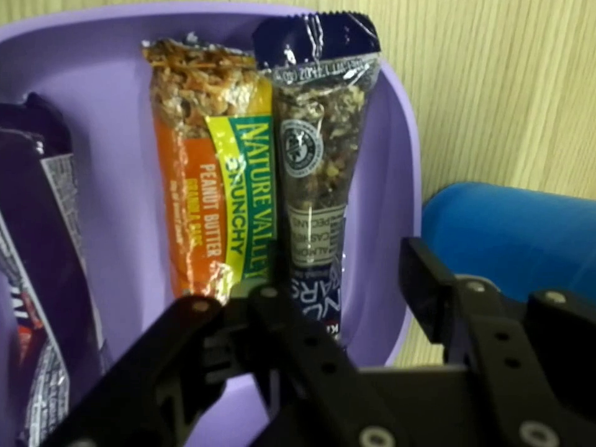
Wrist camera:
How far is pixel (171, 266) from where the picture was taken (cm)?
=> 18.0
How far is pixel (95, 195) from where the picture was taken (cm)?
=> 17.7
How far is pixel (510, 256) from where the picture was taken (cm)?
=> 19.6
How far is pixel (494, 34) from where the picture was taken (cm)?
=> 22.4
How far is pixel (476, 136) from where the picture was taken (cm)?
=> 23.9
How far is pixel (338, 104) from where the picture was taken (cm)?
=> 16.1
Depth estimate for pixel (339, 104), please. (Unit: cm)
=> 16.1
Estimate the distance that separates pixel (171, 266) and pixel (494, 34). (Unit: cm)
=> 18.5
